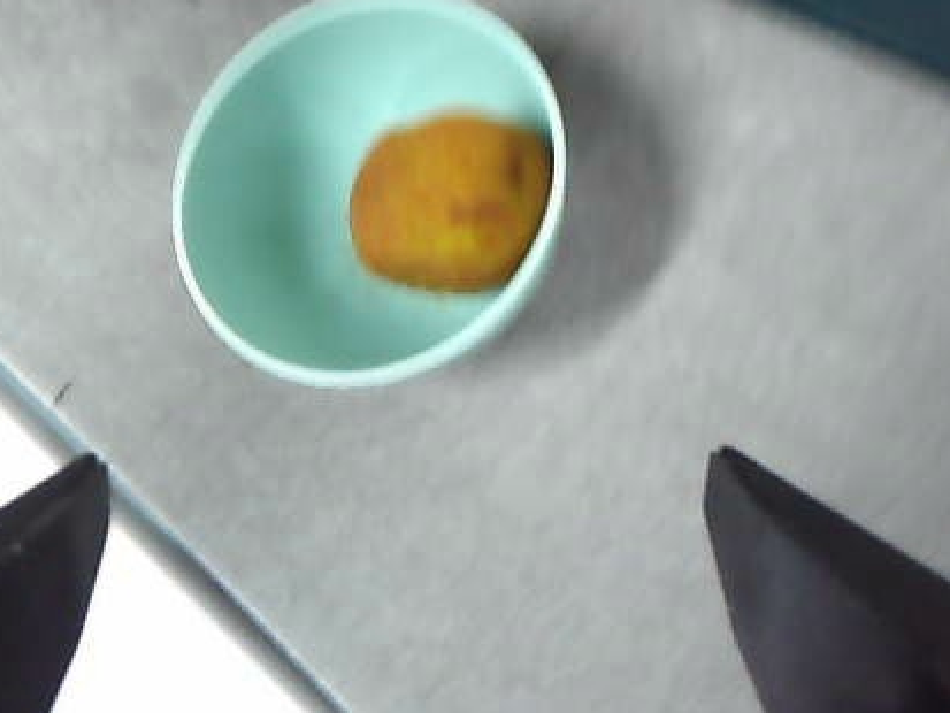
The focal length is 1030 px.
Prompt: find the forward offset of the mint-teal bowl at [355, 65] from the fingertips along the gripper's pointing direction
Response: 22.1 centimetres

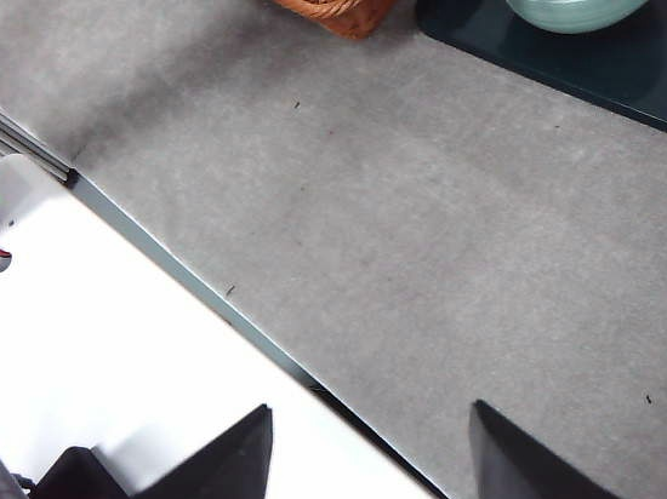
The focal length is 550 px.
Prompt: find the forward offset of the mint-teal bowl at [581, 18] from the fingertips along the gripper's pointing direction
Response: 25.9 centimetres

